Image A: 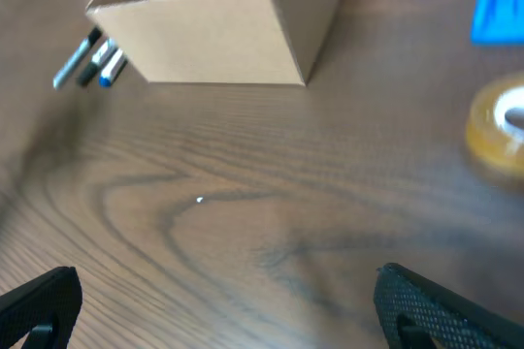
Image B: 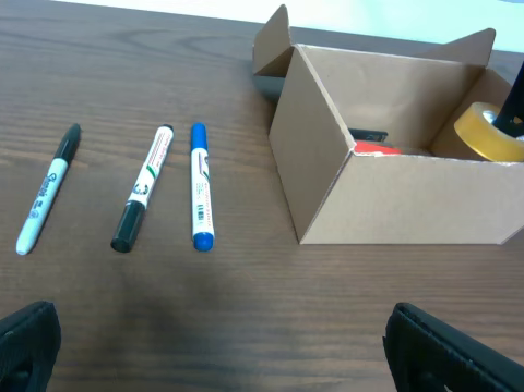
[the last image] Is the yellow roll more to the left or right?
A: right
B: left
A: right

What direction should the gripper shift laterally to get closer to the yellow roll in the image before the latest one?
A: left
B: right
B: right

